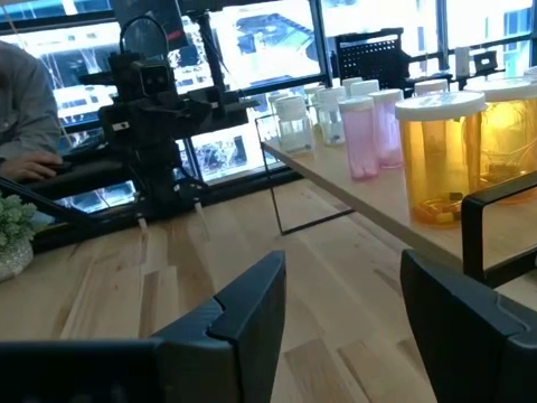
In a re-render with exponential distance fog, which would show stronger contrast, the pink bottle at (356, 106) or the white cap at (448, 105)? The white cap
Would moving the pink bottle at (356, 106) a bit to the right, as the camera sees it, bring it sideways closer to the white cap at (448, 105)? Yes
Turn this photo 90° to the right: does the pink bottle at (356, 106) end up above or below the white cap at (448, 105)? Above
